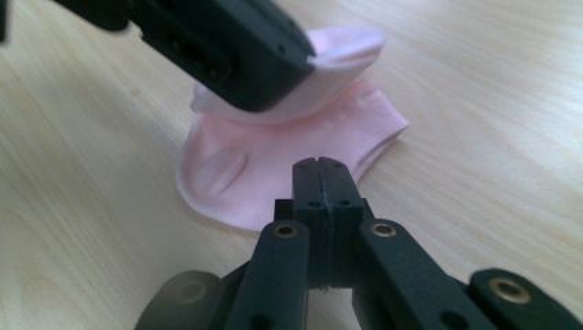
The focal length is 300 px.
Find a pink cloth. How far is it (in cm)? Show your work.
Pixel: (334, 120)
Edges: (179, 190), (374, 83)
Apparent span = sqrt((374 - 179)^2 + (190 - 83)^2) = 222 px
Actual span ≈ 9.9 cm
Distance = focal length * actual span / apparent span = 300 * 9.9 / 222 = 13.4 cm
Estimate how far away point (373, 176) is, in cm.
12.6
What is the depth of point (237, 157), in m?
0.12
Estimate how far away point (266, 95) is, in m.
0.08
